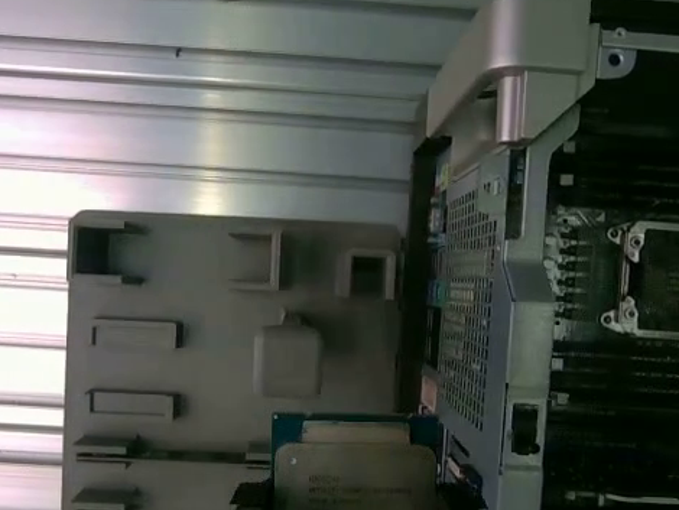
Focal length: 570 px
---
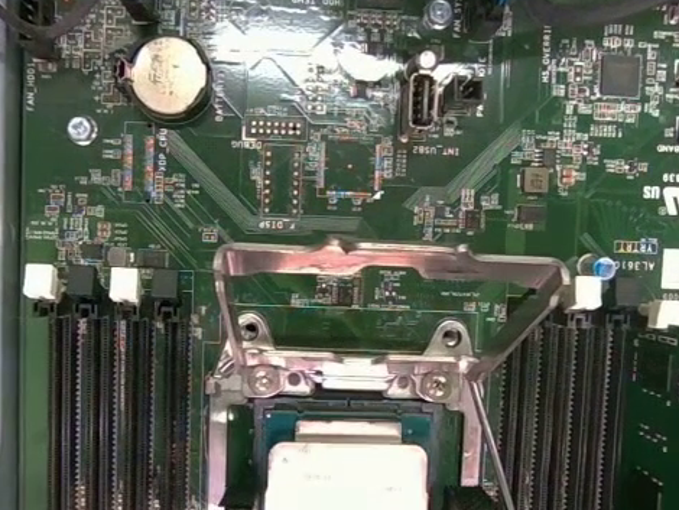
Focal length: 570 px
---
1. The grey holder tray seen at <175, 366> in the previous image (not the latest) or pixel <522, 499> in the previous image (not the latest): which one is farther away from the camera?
The grey holder tray seen at <175, 366> in the previous image (not the latest).
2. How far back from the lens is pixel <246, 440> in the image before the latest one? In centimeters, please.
About 37.0 centimeters.
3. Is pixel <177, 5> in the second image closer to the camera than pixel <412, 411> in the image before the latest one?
Yep.
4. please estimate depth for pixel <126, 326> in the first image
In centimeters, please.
About 35.7 centimeters.
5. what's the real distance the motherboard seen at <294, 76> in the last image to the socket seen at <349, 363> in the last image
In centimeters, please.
About 8.0 centimeters.
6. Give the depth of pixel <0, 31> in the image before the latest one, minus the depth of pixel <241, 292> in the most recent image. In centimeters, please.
21.9 centimeters.
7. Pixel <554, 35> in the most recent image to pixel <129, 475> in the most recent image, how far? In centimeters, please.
About 17.1 centimeters.
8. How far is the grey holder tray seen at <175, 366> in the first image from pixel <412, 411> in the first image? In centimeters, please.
About 15.8 centimeters.
